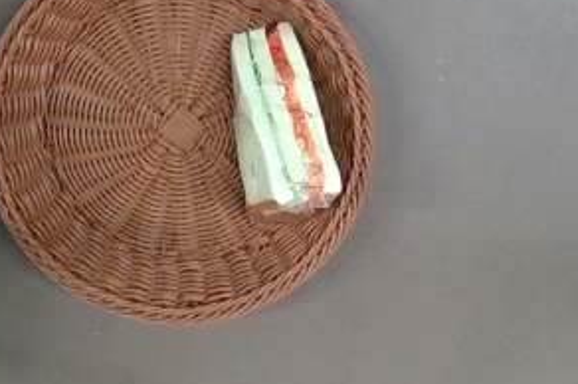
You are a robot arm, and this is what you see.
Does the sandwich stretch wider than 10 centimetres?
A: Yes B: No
B
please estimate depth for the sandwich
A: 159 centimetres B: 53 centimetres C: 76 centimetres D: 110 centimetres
B
